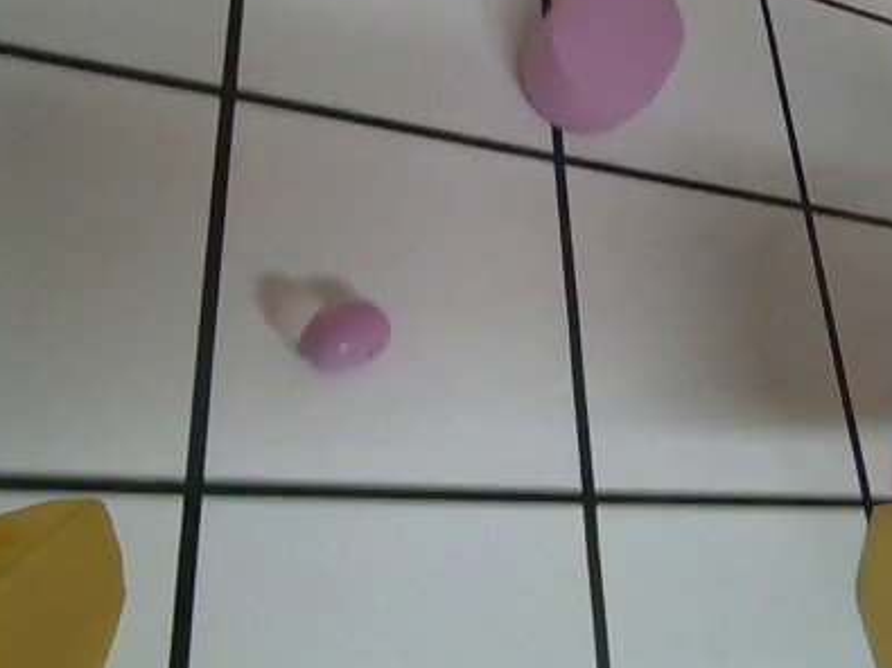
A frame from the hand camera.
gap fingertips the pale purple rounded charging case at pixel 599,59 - 197 millimeters
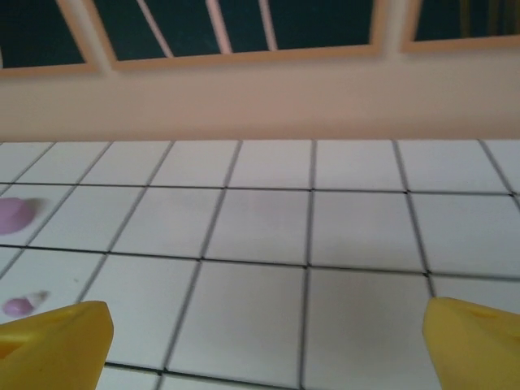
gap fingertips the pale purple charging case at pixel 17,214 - 383 millimeters
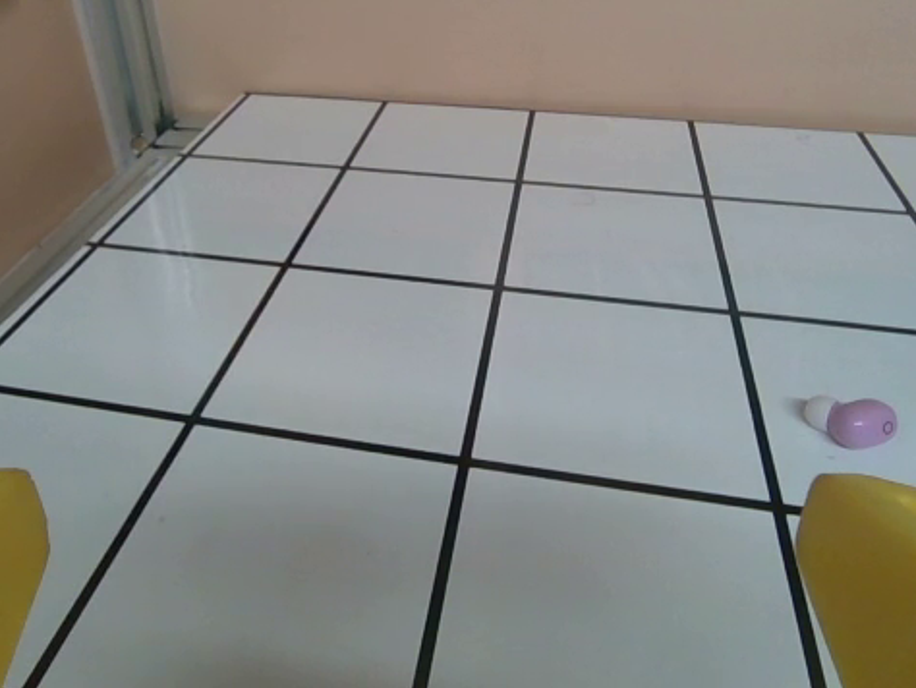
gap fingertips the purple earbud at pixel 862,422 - 220 millimeters
